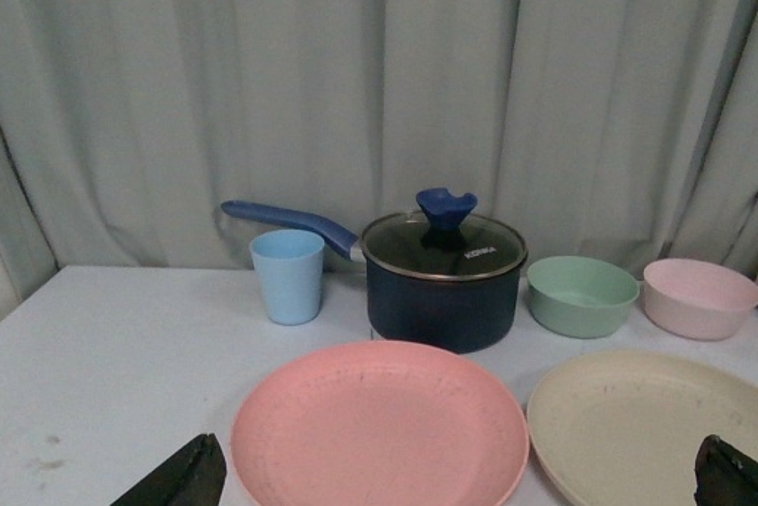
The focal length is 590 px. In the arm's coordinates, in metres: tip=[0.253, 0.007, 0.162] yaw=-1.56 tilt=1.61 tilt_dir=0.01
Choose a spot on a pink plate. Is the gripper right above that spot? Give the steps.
Pink plate: at (380, 443)
Where the gripper would land: below the image
Offset right in the image: about -0.010 m
Offset up in the image: about 0.285 m
Image right, in the arm's axes = (cos(yaw), sin(yaw)) = (cos(-1.56), sin(-1.56)) = (0.011, -1.000)
Image up, in the arm's axes = (-sin(yaw), cos(yaw)) = (1.000, 0.011)
Move = offset right * image right + offset up * image up = -0.010 * (0.011, -1.000) + 0.285 * (1.000, 0.011) = (0.285, 0.013) m
Target = tip + move = (0.253, 0.007) + (0.285, 0.013) = (0.538, 0.020) m
Length of the move = sqrt(0.285^2 + 0.013^2) = 0.285 m
Lined up (within 0.02 m)? 0.285 >= 0.02, so no
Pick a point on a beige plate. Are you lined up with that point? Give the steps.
Beige plate: at (659, 449)
Where the gripper would land: below the image
Offset right in the image: about 0.212 m
Offset up in the image: about 0.280 m
Image right, in the arm's axes = (cos(yaw), sin(yaw)) = (cos(-1.56), sin(-1.56)) = (0.011, -1.000)
Image up, in the arm's axes = (-sin(yaw), cos(yaw)) = (1.000, 0.011)
Move = offset right * image right + offset up * image up = 0.212 * (0.011, -1.000) + 0.280 * (1.000, 0.011) = (0.282, -0.209) m
Target = tip + move = (0.253, 0.007) + (0.282, -0.209) = (0.535, -0.202) m
Length of the move = sqrt(0.282^2 + (-0.209)^2) = 0.351 m
Lined up (within 0.02 m)? 0.351 >= 0.02, so no
